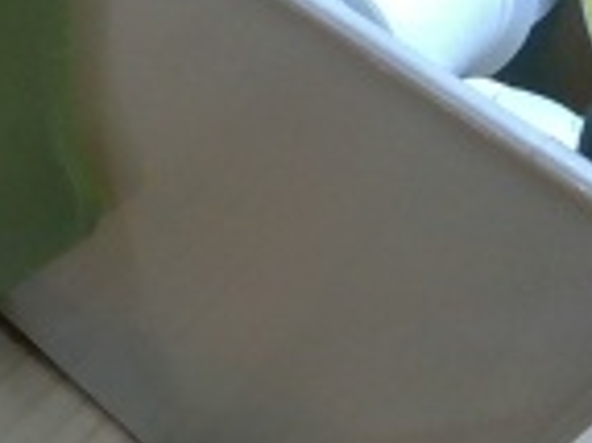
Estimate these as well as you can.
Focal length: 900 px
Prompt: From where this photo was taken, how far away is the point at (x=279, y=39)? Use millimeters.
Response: approx. 80 mm

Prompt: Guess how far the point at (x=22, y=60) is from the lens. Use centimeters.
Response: approx. 10.6 cm

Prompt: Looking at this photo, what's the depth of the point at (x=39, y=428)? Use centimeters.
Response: approx. 16.9 cm

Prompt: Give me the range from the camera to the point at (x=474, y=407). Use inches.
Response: approx. 3.8 in

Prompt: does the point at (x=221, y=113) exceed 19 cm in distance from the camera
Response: no

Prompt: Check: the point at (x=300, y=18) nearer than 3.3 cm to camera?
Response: no

